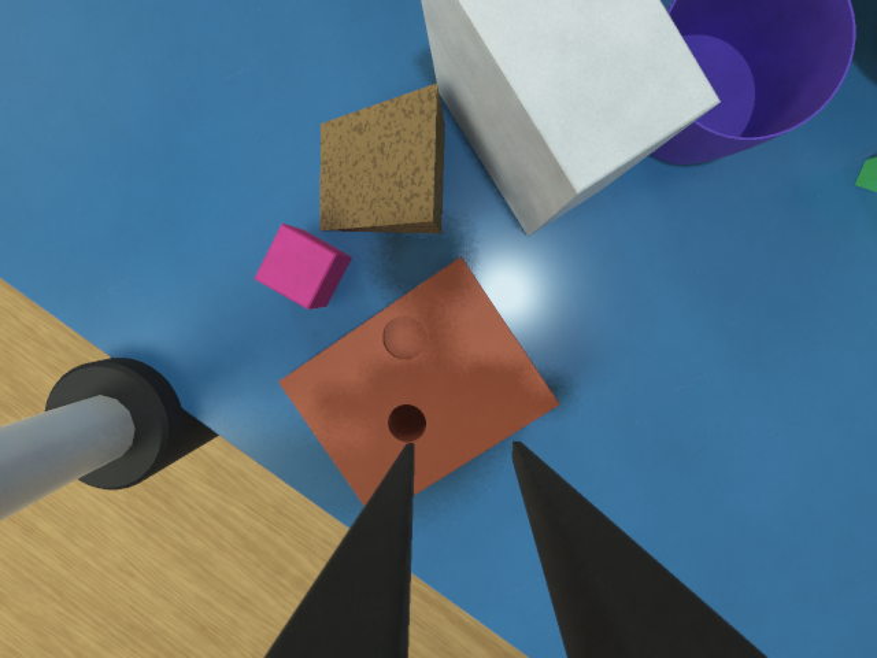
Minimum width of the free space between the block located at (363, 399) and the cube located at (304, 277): 0.025 m
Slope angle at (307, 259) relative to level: 0°
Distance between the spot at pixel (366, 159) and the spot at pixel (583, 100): 0.157 m
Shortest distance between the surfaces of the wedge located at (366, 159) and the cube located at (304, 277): 0.005 m
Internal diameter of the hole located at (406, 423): 0.024 m
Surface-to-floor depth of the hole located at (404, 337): 0.004 m
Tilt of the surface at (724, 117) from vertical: 90°
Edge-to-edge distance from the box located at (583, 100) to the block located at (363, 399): 0.043 m
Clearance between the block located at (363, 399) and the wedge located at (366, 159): 0.021 m
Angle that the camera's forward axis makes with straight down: 7°
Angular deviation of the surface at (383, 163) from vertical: 52°
